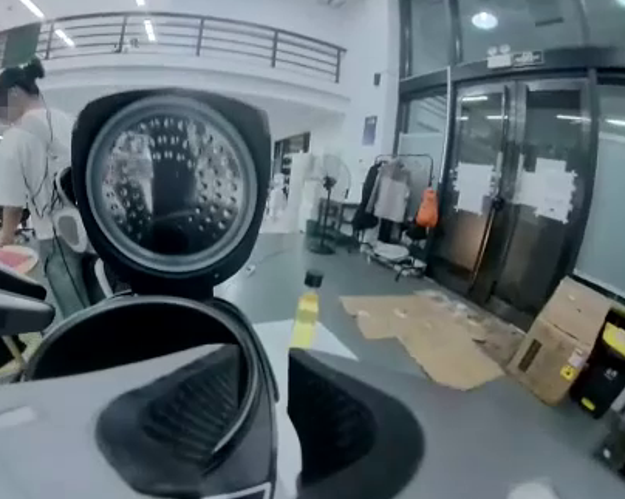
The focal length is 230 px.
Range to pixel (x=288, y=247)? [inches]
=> It's roughly 141.0 in from the lens.
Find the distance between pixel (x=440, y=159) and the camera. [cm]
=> I'd estimate 282.5 cm.
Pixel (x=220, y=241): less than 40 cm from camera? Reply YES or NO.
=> YES.
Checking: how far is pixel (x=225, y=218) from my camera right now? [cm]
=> The camera is 29.8 cm from pixel (x=225, y=218).
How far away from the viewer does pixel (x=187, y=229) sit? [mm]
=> Somewhere near 288 mm.
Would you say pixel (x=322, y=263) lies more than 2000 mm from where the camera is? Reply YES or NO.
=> YES.
